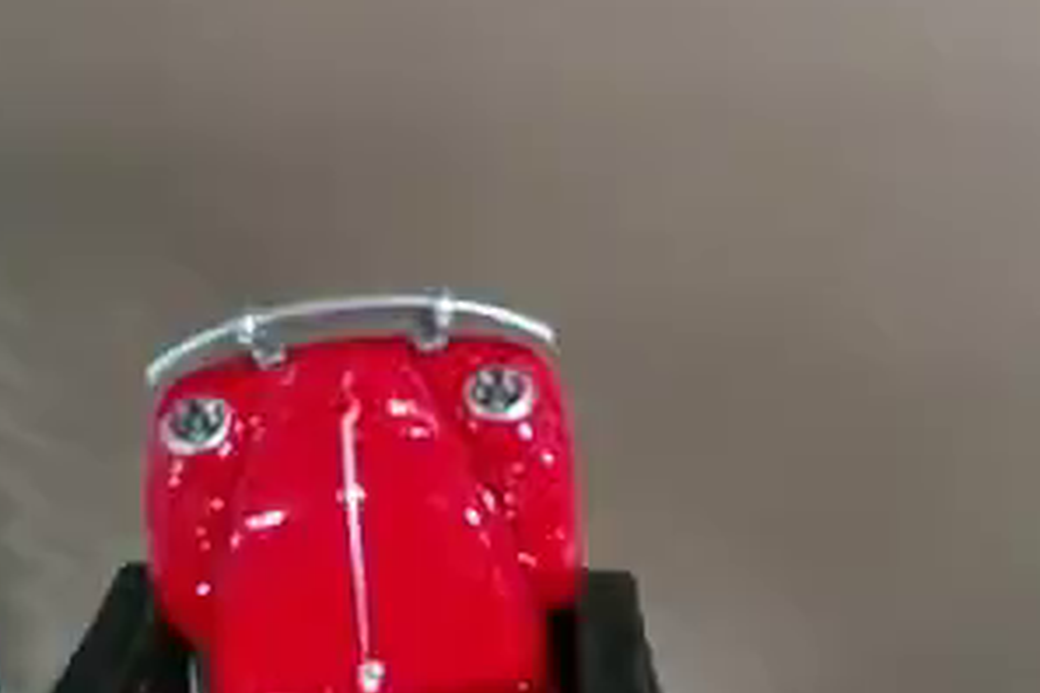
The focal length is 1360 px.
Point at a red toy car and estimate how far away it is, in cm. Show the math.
Pixel: (358, 463)
Endpoints: (197, 656), (548, 656)
Size in the image = 548 - 197 = 351 px
Physical size: about 3.3 cm
Distance from the camera = focal length * physical size / size in the image = 1360 * 3.3 / 351 = 12.8 cm
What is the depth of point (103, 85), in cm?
34.9
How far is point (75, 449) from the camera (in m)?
0.371
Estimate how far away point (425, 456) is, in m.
0.134
